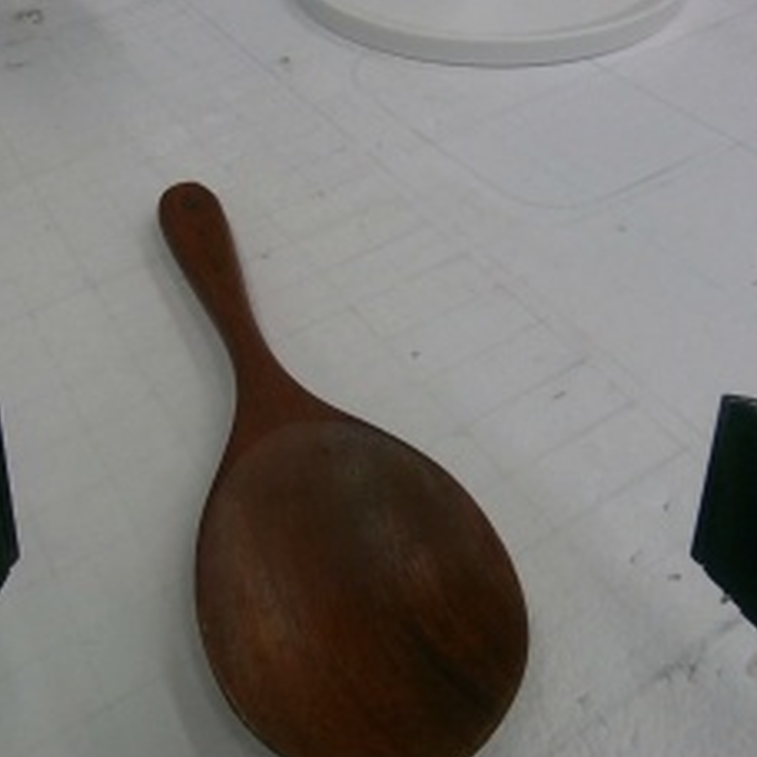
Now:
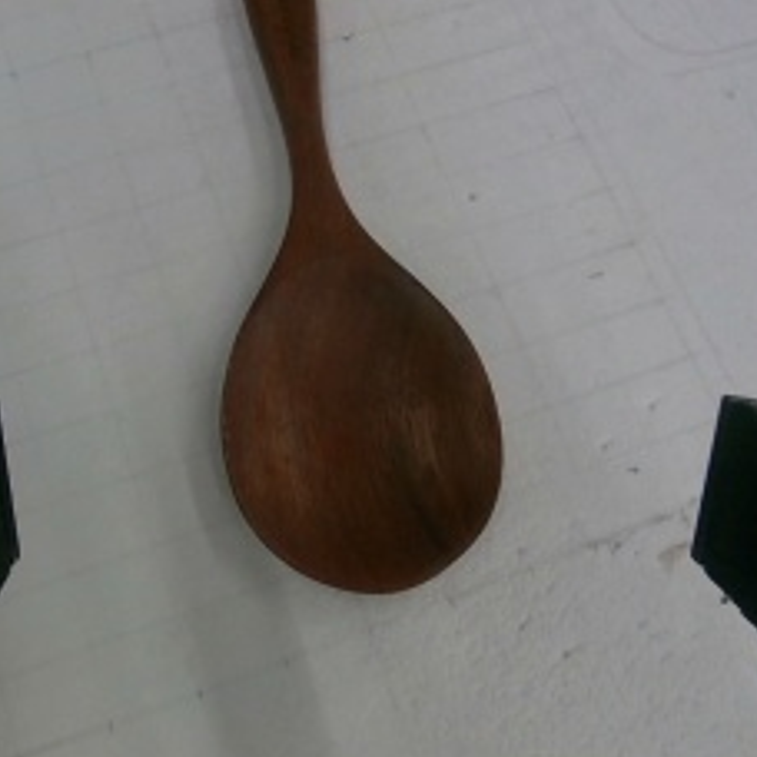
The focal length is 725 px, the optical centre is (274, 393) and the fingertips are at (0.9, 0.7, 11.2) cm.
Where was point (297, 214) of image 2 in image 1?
[244, 395]
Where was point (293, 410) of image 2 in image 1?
[277, 588]
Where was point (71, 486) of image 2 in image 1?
[35, 735]
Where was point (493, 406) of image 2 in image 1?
[495, 538]
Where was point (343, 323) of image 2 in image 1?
[311, 484]
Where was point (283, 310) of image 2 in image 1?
[245, 486]
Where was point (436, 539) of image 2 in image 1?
[473, 697]
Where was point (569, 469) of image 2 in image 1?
[603, 592]
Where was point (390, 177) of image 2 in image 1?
[330, 353]
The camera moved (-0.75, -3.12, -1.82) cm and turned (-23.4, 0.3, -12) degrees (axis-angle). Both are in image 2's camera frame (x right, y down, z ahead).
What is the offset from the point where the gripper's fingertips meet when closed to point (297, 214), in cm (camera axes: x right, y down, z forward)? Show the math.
Same point in image 1: (244, 395)
Lens distortion: small
Corrected for the turn = (244, 395) rotated by (23.4, -0.3, 12) degrees = (271, 76)
Parallax in y = 76 - 214 = -138 px
Pixels from centre = 76 - 393 = -317 px
Depth = (focal length * move down - pixels from centre * move ahead) / parallax = (725 * (-3.12) - (-317) * (-1.82)) / (-138) = (-2262 - 576.94) / (-138) = -2838.94 / (-138) = 20.6 cm
Right of the camera = (x - centre x) * depth / focal length = (297 - 274) * 20.6 / 725 = 0.7 cm
Down from the camera = (y - centre y) * depth / focal length = (214 - 393) * 20.6 / 725 = -5.1 cm
From the fingertips = (right, down, depth) - fingertips = (0.7, -5.1, 20.6) - (0.9, 0.7, 11.2) = (-0.2, -5.8, 9.4) cm
Between the fingers? no
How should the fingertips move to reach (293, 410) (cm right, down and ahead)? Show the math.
Same point in image 1: (277, 588)
Lens distortion: small
Corrected for the turn = (277, 588) rotated by (23.4, -0.3, 12) degrees = (264, 285)
Parallax in y = 285 - 410 = -125 px
Pixels from centre = 285 - 393 = -108 px
Depth = (focal length * move down - pixels from centre * move ahead) / parallax = (725 * (-3.12) - (-108) * (-1.82)) / (-125) = (-2262 - 196.56) / (-125) = -2458.56 / (-125) = 19.7 cm
Right of the camera = (x - centre x) * depth / focal length = (293 - 274) * 19.7 / 725 = 0.5 cm
Down from the camera = (y - centre y) * depth / focal length = (410 - 393) * 19.7 / 725 = 0.5 cm
From the fingertips = (right, down, depth) - fingertips = (0.5, 0.5, 19.7) - (0.9, 0.7, 11.2) = (-0.4, -0.2, 8.5) cm
Between the fingers? no
